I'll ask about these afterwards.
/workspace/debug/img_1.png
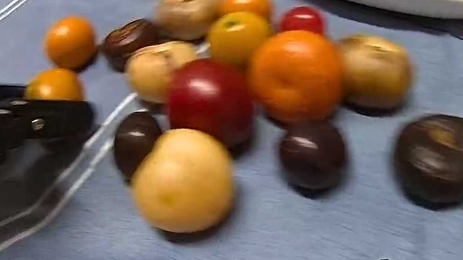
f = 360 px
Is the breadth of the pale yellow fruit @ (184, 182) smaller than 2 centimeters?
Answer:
No.
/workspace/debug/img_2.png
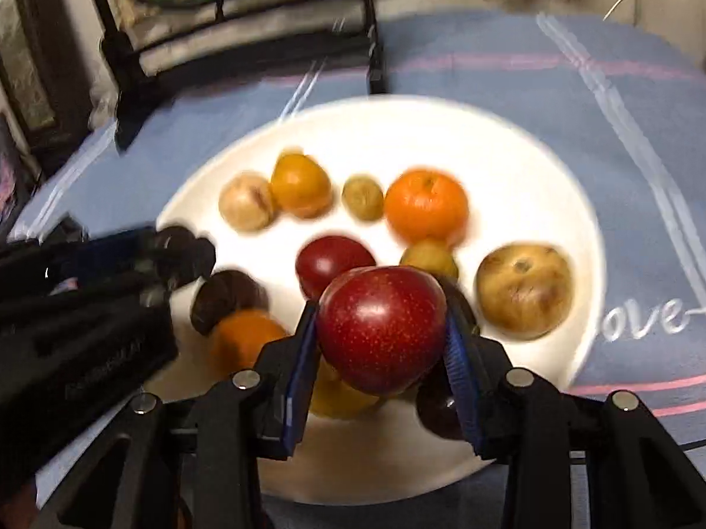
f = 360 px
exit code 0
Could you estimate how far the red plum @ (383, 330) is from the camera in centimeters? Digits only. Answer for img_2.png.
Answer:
9.3
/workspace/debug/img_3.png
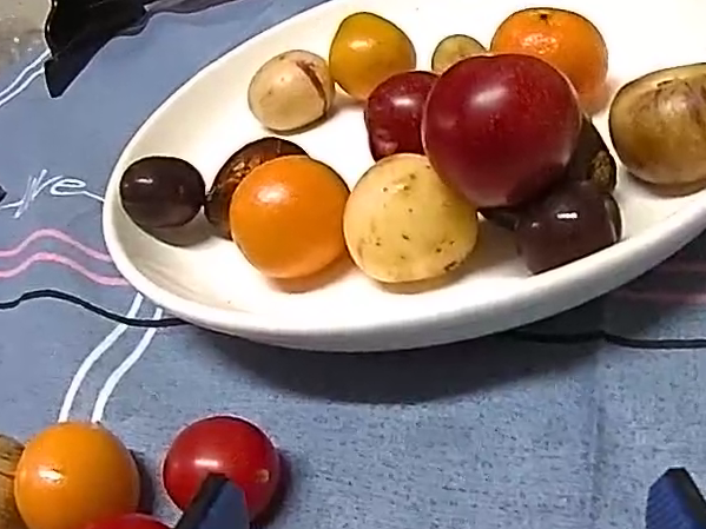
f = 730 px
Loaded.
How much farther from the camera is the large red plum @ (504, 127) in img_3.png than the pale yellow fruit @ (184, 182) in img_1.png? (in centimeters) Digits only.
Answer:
5.7
